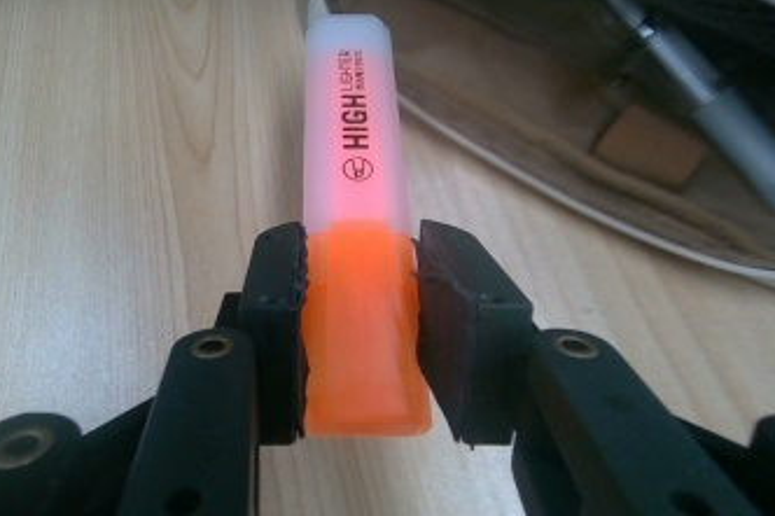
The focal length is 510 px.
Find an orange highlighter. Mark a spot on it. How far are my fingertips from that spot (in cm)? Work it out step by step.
Where the fingertips would meet: pixel (356, 264), depth ≈ 11.2 cm
Orange highlighter: pixel (367, 388), depth ≈ 7.6 cm
Forward = object depth - fingertip depth = 7.6 - 11.2 = -3.6 cm
Right of the fingertips ≈ -0.1 cm
Down from the fingertips ≈ 1.6 cm
Distance = sqrt(forward^2 + right^2 + down^2) = sqrt((-3.6)^2 + (-0.1)^2 + 1.6^2) = 3.9 cm
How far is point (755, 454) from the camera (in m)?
0.055
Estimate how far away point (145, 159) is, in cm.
18.1
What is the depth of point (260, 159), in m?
0.178
